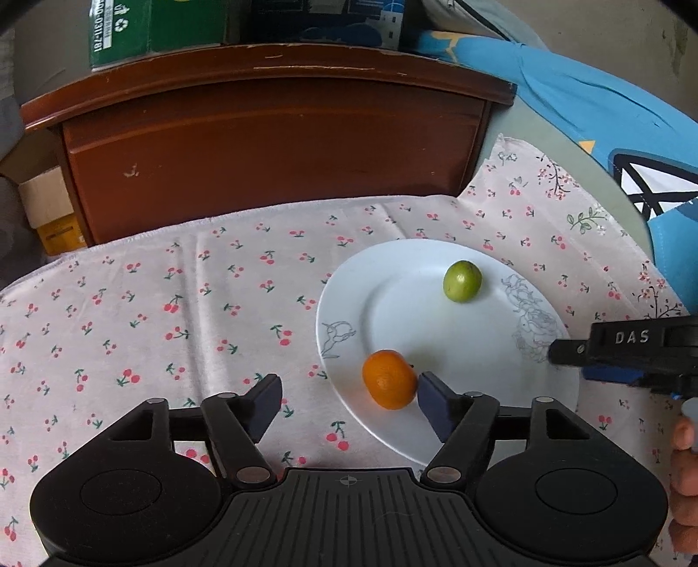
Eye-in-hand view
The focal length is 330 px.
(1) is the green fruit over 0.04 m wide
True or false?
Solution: False.
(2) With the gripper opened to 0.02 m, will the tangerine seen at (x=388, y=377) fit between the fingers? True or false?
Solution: False.
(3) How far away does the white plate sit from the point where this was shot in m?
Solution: 0.242 m.
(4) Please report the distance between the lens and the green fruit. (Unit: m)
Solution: 0.237 m.
